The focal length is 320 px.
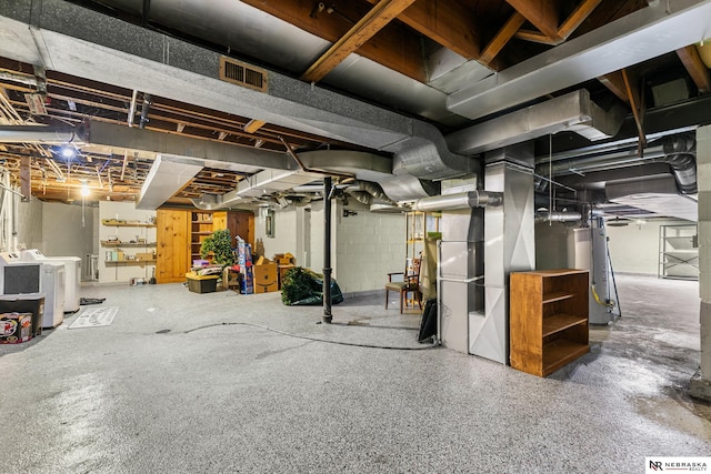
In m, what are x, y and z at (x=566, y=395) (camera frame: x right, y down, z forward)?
(1.75, 1.32, 2.62)

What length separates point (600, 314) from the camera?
16.0 ft

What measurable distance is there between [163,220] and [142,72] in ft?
27.3

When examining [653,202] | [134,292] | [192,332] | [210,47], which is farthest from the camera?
[134,292]

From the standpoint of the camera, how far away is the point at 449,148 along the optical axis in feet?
11.1

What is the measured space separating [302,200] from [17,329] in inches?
192

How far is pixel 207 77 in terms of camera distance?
1820 mm

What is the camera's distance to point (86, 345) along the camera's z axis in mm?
3727

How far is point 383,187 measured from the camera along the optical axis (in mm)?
4754

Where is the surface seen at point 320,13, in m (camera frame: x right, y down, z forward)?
(-0.20, -1.27, 1.79)

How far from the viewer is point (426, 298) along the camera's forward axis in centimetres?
495

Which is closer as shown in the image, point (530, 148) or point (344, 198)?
point (530, 148)

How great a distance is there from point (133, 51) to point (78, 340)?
3967mm

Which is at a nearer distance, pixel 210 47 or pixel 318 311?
pixel 210 47

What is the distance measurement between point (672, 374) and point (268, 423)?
3.74m

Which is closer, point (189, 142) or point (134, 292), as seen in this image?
point (189, 142)

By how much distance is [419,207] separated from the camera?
3701 mm

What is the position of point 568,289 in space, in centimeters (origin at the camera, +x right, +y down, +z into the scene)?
(254, 62, 377)

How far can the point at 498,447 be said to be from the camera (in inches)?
76.4

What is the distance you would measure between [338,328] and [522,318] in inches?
95.9

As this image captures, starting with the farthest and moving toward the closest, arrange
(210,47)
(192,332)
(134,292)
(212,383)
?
(134,292) > (192,332) > (212,383) > (210,47)

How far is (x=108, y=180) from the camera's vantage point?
247 inches

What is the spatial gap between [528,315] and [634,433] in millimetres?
1165
